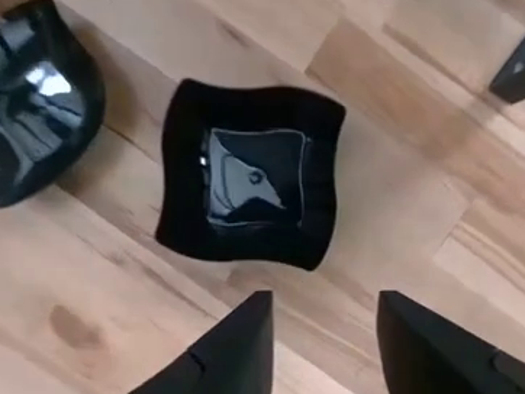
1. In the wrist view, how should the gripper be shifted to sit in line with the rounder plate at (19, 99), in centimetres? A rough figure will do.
Left 15 centimeters / up 3 centimeters.
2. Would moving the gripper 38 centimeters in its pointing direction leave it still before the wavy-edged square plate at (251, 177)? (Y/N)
N.
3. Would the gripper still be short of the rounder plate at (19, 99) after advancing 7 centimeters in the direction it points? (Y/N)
Y.
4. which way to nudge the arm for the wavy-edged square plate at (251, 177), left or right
Left.
